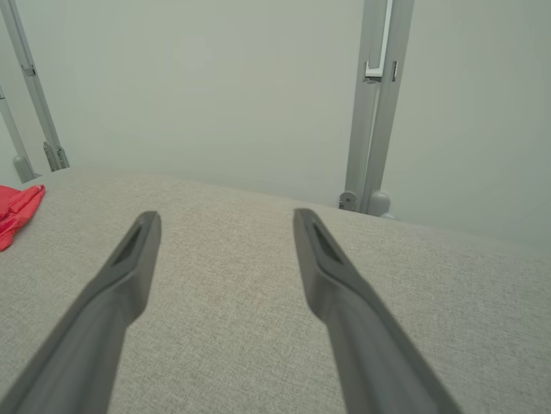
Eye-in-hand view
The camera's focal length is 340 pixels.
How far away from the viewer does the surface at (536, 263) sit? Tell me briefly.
I'd say 38.5 cm.
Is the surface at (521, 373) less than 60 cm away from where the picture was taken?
yes
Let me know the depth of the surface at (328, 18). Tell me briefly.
Roughly 60.8 cm.
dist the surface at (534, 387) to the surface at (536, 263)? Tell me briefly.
roughly 16.7 cm
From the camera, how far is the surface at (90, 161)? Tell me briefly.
104.1 cm.
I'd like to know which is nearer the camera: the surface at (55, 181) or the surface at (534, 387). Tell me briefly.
The surface at (534, 387) is the nearer one.
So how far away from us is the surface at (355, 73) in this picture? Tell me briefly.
Approximately 64.1 cm.
